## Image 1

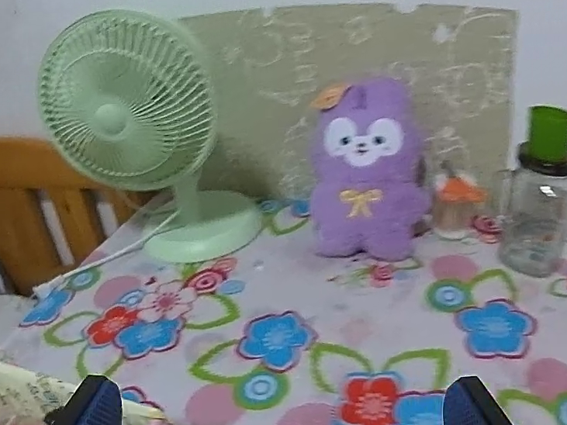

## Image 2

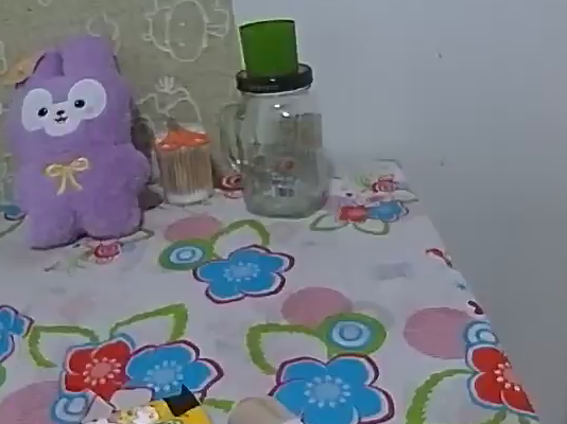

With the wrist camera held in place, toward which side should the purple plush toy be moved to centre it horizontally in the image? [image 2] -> Right.
